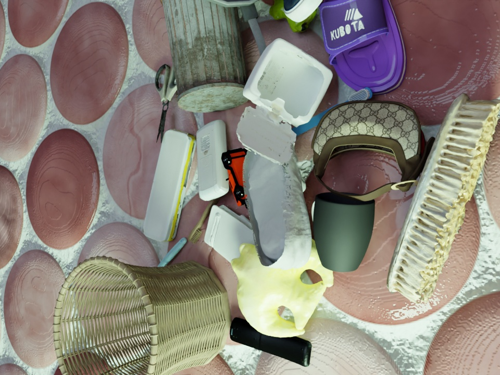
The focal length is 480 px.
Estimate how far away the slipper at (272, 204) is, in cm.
71.2
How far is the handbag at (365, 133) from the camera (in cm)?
65.3
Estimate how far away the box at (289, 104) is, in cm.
69.8
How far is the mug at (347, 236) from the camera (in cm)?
68.8
